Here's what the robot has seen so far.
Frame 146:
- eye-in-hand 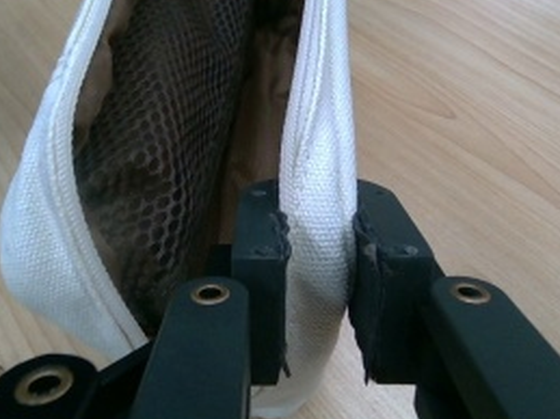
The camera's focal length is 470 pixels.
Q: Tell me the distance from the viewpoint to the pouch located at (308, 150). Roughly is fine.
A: 90 mm
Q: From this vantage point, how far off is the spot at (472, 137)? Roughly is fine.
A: 222 mm
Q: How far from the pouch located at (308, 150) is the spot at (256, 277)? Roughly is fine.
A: 28 mm
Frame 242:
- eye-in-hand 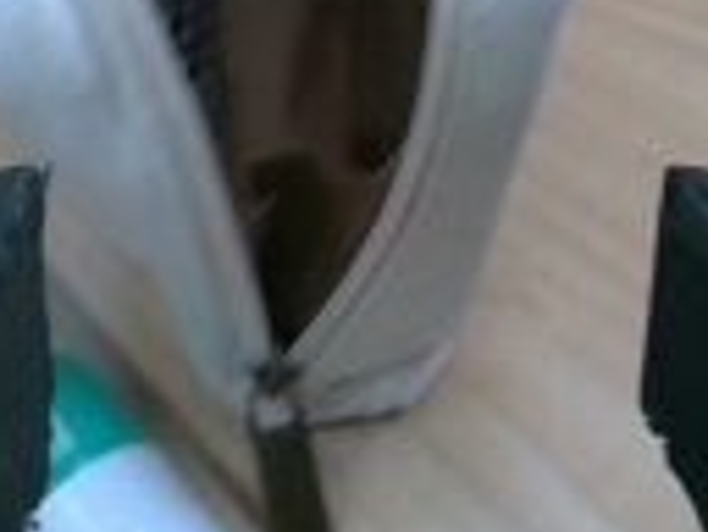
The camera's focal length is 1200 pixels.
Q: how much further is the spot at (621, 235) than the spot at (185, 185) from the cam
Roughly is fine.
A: 83 mm
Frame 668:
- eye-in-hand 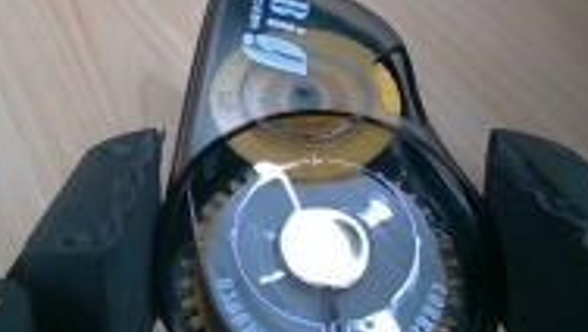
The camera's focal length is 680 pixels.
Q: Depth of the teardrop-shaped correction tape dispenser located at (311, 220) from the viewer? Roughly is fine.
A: 90 mm
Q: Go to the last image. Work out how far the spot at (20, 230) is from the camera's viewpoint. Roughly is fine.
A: 159 mm
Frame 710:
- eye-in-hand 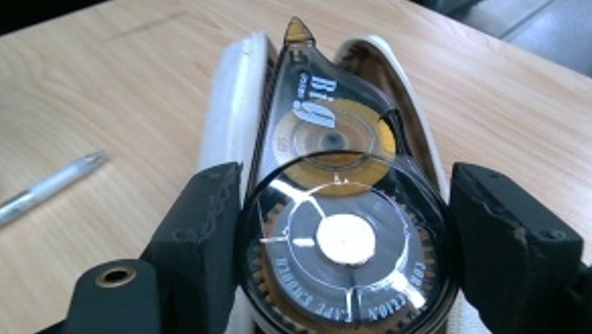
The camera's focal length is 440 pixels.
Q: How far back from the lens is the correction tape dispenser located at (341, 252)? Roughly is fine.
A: 86 mm
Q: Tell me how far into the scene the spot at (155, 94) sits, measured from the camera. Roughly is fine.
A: 361 mm
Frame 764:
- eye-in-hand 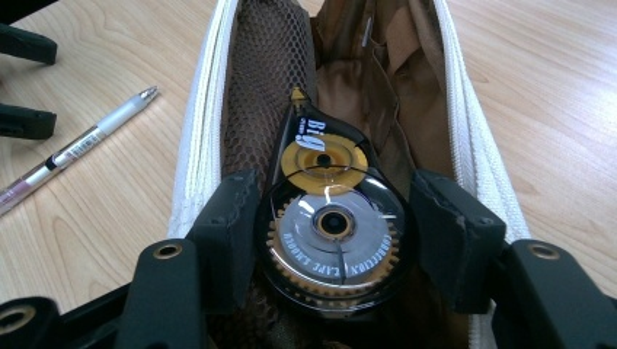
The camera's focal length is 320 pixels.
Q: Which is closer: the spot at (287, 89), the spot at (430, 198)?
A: The spot at (430, 198)
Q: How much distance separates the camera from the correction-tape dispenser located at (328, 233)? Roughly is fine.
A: 89 mm
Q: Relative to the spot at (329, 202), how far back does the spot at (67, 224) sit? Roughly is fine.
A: 112 mm
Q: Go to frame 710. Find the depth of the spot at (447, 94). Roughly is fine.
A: 366 mm
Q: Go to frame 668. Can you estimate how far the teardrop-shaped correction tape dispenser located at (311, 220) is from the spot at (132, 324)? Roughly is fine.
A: 26 mm
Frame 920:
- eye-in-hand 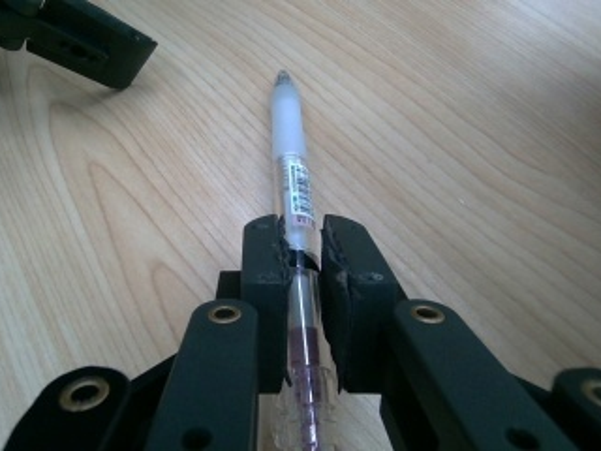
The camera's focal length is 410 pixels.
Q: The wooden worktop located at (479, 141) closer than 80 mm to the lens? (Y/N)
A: N
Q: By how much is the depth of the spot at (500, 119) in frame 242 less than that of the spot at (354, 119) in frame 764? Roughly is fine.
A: 62 mm
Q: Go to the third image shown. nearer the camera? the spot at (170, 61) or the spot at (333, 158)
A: The spot at (333, 158)
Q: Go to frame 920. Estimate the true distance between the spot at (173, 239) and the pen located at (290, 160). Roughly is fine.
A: 45 mm
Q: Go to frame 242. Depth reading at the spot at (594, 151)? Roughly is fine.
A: 241 mm
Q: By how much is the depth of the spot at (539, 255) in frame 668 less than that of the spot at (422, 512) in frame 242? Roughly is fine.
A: 114 mm
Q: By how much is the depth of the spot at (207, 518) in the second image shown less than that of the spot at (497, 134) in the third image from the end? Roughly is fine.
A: 152 mm
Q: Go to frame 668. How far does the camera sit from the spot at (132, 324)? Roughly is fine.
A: 81 mm
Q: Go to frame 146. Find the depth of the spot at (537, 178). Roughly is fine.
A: 207 mm
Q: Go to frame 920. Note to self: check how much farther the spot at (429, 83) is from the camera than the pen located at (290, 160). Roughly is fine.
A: 47 mm
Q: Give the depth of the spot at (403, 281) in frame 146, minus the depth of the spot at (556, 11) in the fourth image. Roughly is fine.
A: -1781 mm
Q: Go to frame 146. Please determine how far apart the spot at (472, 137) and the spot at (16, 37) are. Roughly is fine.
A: 278 mm
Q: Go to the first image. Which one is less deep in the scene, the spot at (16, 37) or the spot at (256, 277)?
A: The spot at (256, 277)
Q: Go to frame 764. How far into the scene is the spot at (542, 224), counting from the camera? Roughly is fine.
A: 177 mm
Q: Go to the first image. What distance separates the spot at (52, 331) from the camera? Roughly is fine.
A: 184 mm
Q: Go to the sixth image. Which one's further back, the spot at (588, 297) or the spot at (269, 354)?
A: The spot at (588, 297)
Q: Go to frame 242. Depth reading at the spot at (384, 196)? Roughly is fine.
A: 157 mm
